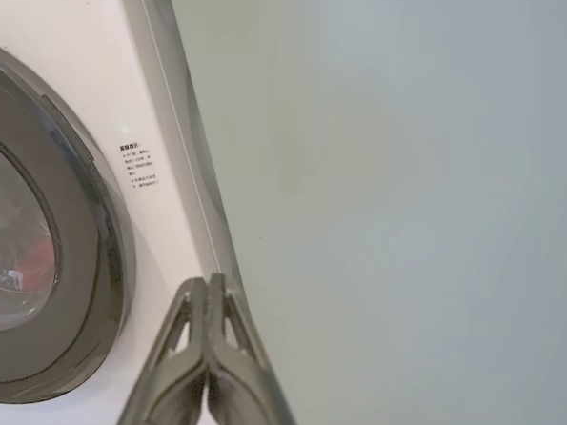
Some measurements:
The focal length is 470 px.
**Find the distance between pixel (336, 263) and the camera.**
20.5 inches

**Find the distance between pixel (151, 292) and the camera.**
21.3 inches

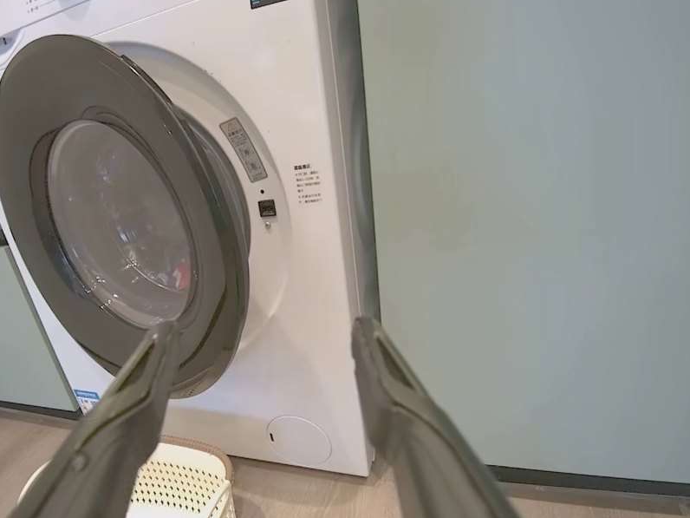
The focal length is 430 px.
**Find the distance between pixel (371, 57) and the camera.**
18.4 inches

**Find the distance between pixel (427, 16) and the camera.**
17.6 inches

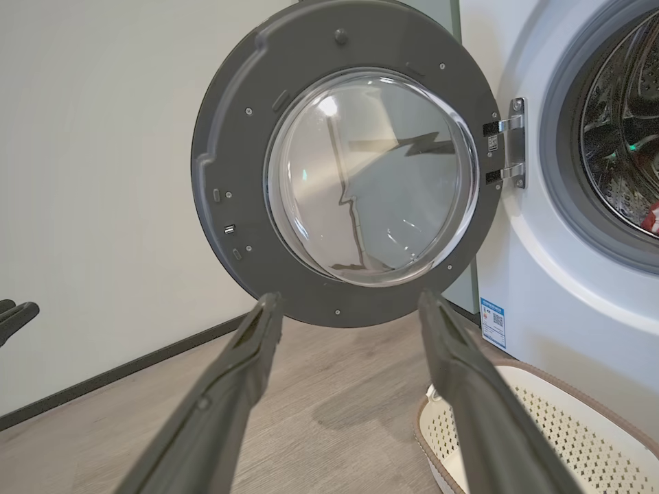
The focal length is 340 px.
**Find the distance between pixel (642, 383) and the camera.**
18.4 inches

**Find the distance between pixel (298, 30) and the camera.**
15.0 inches

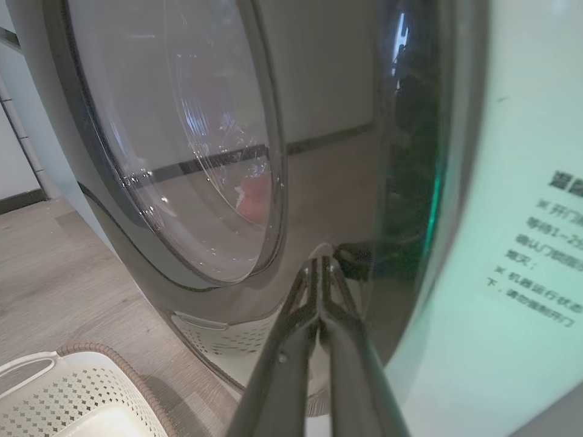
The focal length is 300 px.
**Find the distance between pixel (560, 67) and the camera.**
2.8 inches

**Find the distance between pixel (422, 399) and the camera.**
6.5 inches

